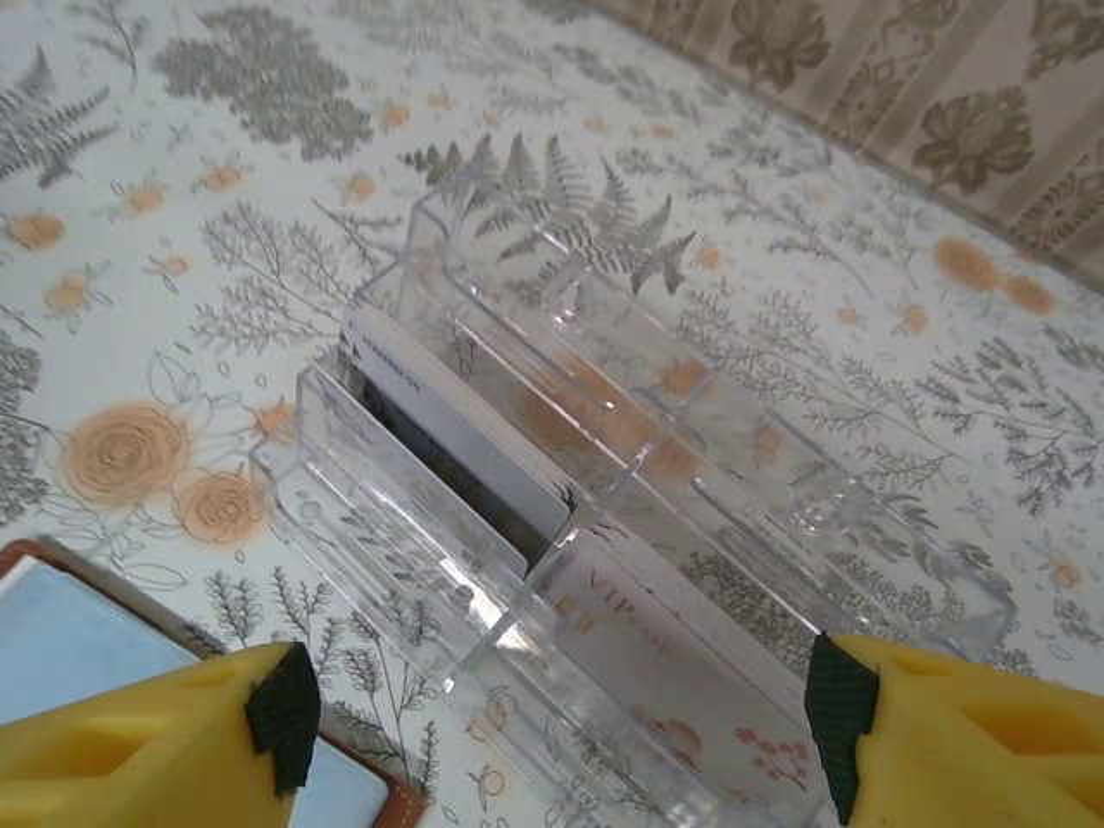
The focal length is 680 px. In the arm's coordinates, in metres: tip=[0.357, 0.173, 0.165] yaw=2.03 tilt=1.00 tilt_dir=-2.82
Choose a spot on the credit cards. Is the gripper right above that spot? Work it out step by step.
Credit cards: at (457, 432)
Spot straight below the gripper: (472, 760)
Offset right in the image ≈ -0.014 m
Offset up in the image ≈ 0.080 m
Image right, in the arm's axes = (cos(yaw), sin(yaw)) = (cos(2.03), sin(2.03)) = (-0.443, 0.896)
Image up, in the arm's axes = (-sin(yaw), cos(yaw)) = (-0.896, -0.443)
Move = offset right × image right + offset up × image up = -0.014 × (-0.443, 0.896) + 0.080 × (-0.896, -0.443) = (-0.065, -0.048) m
Goal = tip + move = (0.357, 0.173) + (-0.065, -0.048) = (0.292, 0.125) m
Length of the move = √((-0.065)² + (-0.048)²) = 0.081 m
Lined up (within 0.02 m)? 0.081 ≥ 0.02, so no
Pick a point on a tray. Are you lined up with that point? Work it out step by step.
Tray: at (759, 449)
Spot straight below the gripper: (472, 760)
Offset right in the image ≈ 0.122 m
Offset up in the image ≈ 0.123 m
Image right, in the arm's axes = (cos(yaw), sin(yaw)) = (cos(2.03), sin(2.03)) = (-0.443, 0.896)
Image up, in the arm's axes = (-sin(yaw), cos(yaw)) = (-0.896, -0.443)
Move = offset right × image right + offset up × image up = 0.122 × (-0.443, 0.896) + 0.123 × (-0.896, -0.443) = (-0.164, 0.055) m
Goal = tip + move = (0.357, 0.173) + (-0.164, 0.055) = (0.193, 0.228) m
Length of the move = √((-0.164)² + 0.055²) = 0.173 m
Lined up (within 0.02 m)? 0.173 ≥ 0.02, so no
